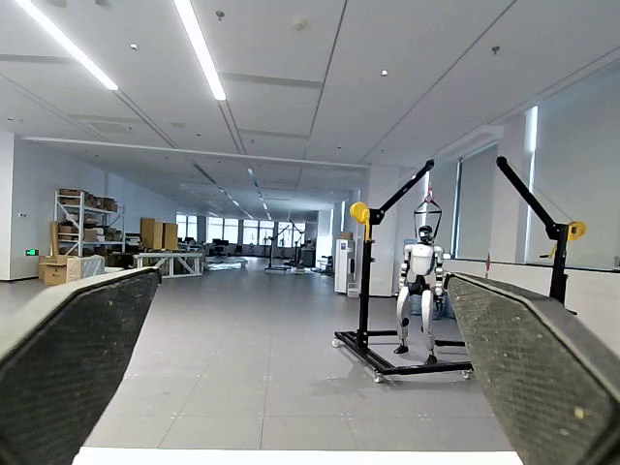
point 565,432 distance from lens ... 4.9 cm
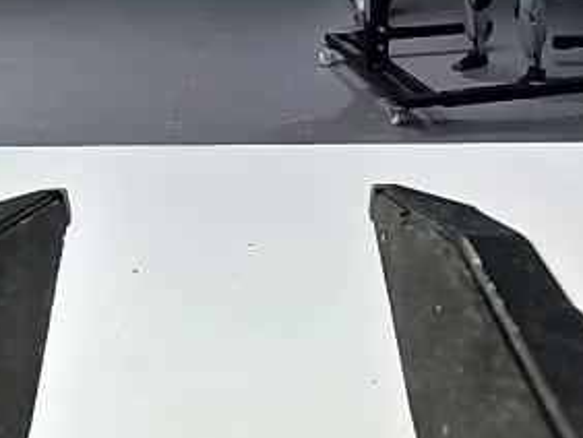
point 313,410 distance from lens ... 24.3 cm
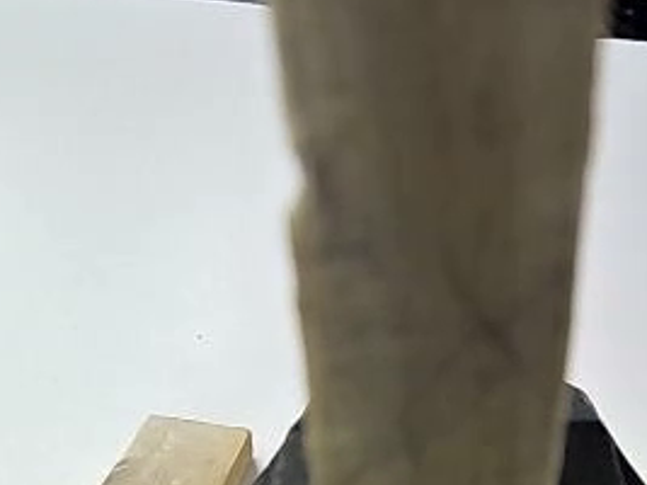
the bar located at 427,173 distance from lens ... 3.9 cm
